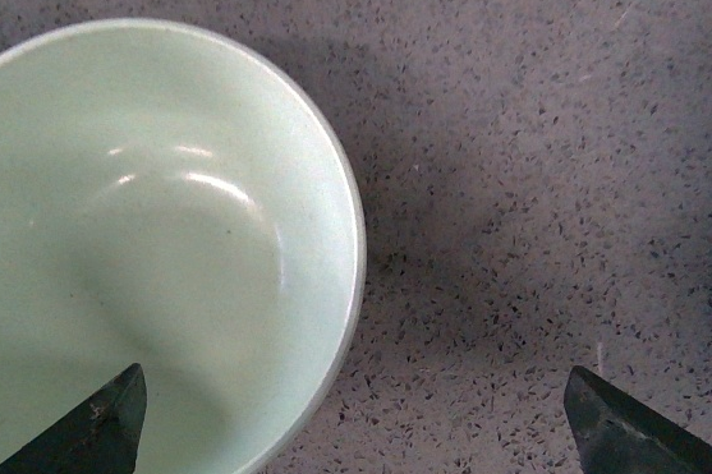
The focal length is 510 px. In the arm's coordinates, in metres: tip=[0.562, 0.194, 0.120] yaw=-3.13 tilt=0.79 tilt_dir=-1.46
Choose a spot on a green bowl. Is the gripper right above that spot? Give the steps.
Green bowl: at (128, 193)
Going straight down, the gripper lands at: (344, 381)
Offset right in the image ≈ -0.078 m
Offset up in the image ≈ 0.067 m
Image right, in the arm's axes = (cos(yaw), sin(yaw)) = (cos(-3.13), sin(-3.13)) = (-1.000, -0.012)
Image up, in the arm's axes = (-sin(yaw), cos(yaw)) = (0.012, -1.000)
Move = offset right × image right + offset up × image up = -0.078 × (-1.000, -0.012) + 0.067 × (0.012, -1.000) = (0.079, -0.066) m
New position = tip + move = (0.562, 0.194) + (0.079, -0.066) = (0.641, 0.128) m
Length of the move = √(0.079² + (-0.066)²) = 0.103 m
Lined up (within 0.02 m)? 0.103 ≥ 0.02, so no
